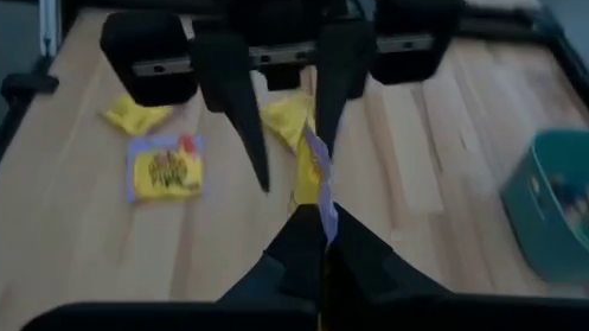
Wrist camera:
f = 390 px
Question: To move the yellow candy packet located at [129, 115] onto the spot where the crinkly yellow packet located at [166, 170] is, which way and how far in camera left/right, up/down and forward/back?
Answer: Right: 5.3 centimeters, then down: 6.0 centimeters, then back: 4.0 centimeters

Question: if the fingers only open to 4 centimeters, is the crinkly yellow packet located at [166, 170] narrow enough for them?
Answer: No

